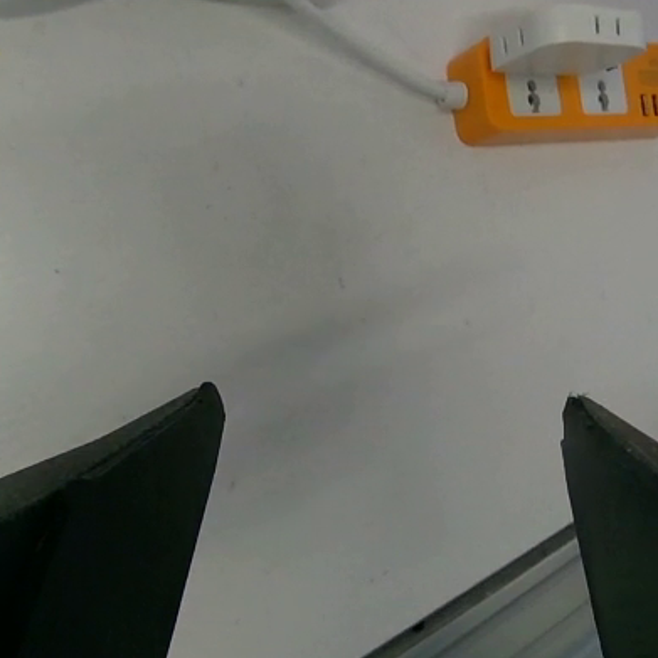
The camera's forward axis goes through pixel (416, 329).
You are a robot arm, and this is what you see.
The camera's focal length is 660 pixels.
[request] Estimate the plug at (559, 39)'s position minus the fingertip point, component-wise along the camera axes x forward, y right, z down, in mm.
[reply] (137, 68, -144)
